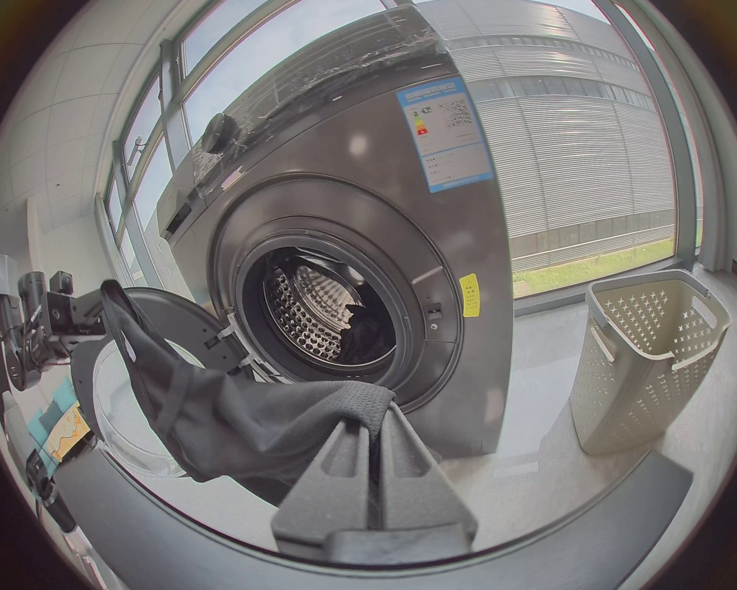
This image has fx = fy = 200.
What's the length of the vector from the surface at column 447, row 262 to the surface at column 246, row 375? -> around 43.7 cm
The surface at column 246, row 375 — depth? -> around 36.8 cm
Which is at a greater distance from the camera, the surface at column 447, row 262 or the surface at column 552, row 280? -> the surface at column 552, row 280
How far is the surface at column 469, row 340 to the surface at column 505, row 422? -> around 43.6 cm
depth of the surface at column 285, row 333 -> around 44.1 cm
